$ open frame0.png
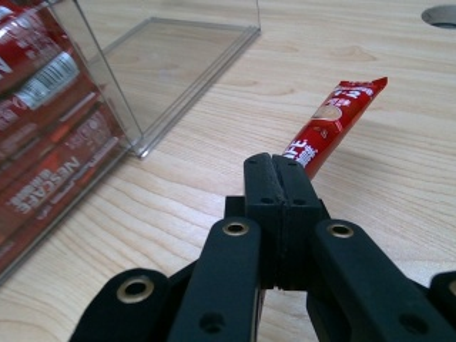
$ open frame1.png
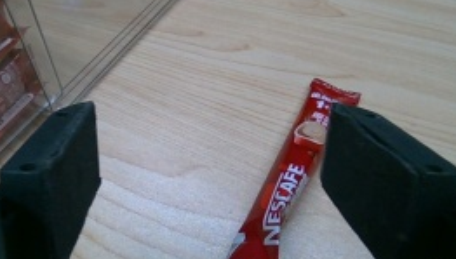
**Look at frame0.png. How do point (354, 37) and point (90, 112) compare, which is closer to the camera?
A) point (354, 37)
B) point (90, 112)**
B) point (90, 112)

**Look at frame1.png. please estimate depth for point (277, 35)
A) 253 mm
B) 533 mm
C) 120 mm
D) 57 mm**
A) 253 mm

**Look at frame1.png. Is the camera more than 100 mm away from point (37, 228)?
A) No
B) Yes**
A) No

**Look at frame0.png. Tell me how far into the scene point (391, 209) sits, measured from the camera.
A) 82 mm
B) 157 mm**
B) 157 mm

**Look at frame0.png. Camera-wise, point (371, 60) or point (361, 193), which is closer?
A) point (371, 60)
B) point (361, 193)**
B) point (361, 193)

